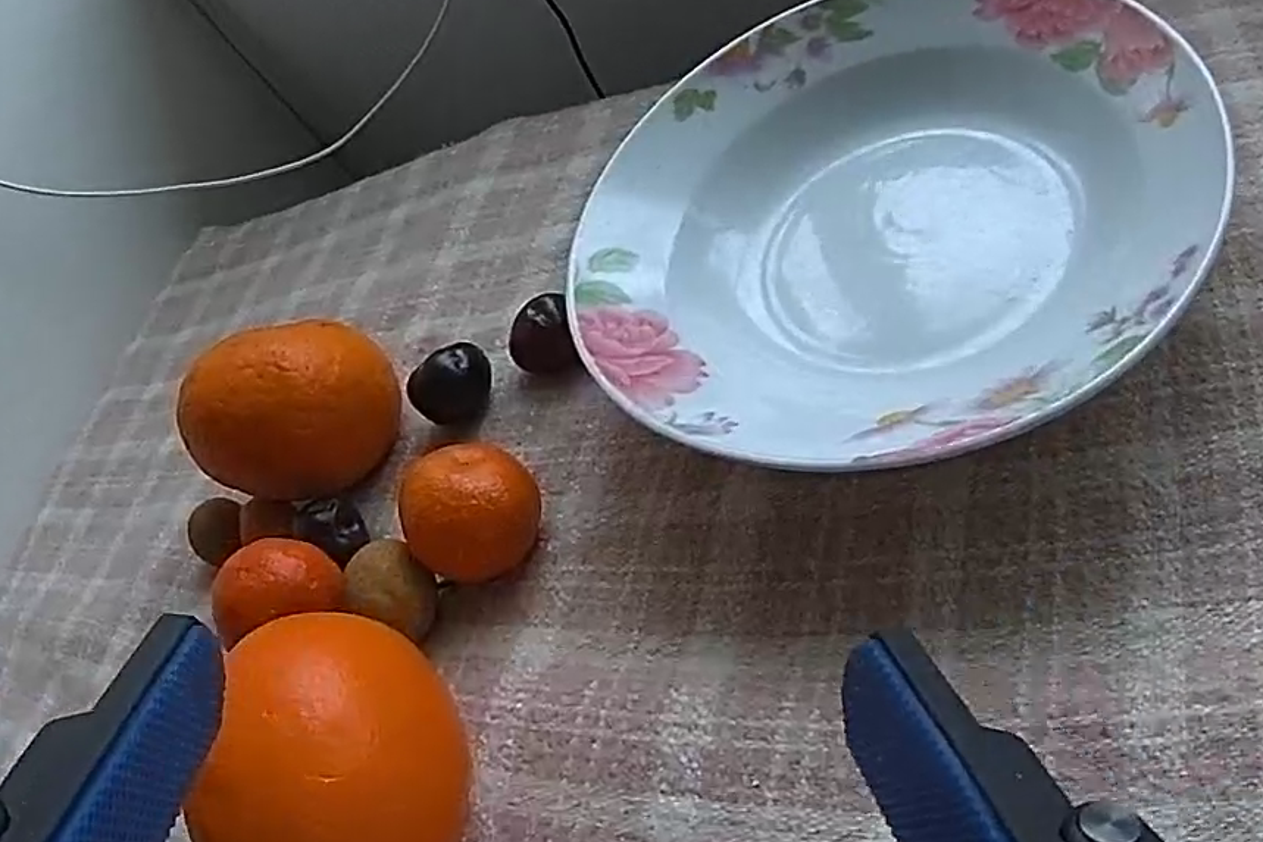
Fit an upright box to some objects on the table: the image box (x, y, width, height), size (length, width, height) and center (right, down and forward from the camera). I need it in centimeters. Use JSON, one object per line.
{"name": "large orange fruit", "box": [397, 441, 144, 142], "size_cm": [3.5, 2.6, 3.0], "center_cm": [-3.9, 2.6, 23.2]}

